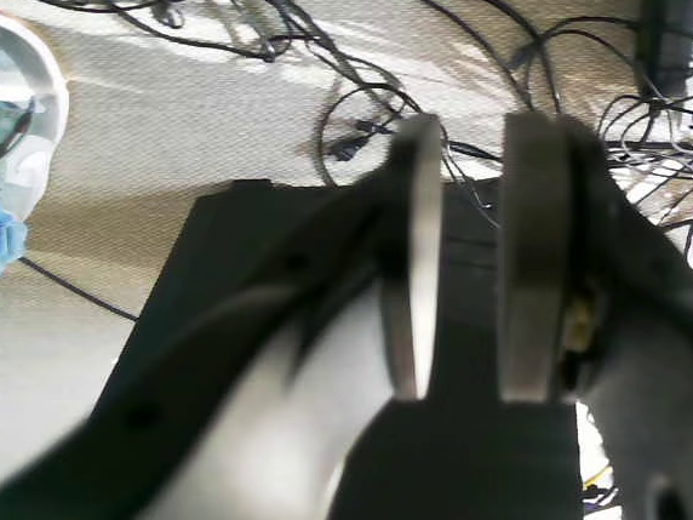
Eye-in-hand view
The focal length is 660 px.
Comparing the point at (39, 251) and the point at (447, 331), the more distant object is the point at (39, 251).
The distance of the point at (668, 55) from the point at (384, 506) is about 45 centimetres.
In this image, the depth of the point at (406, 110) is roughly 71 centimetres.
Along the camera's viewing axis, the point at (384, 506) is 53 centimetres out.
Seen from the camera, the point at (668, 55) lies at a depth of 54 centimetres.
From the viewpoint of this photo, the point at (358, 515) is 53 centimetres away.
The distance from the camera to the point at (618, 33) is 58 centimetres.
The distance from the point at (39, 251) to the point at (447, 331) is 61 centimetres.
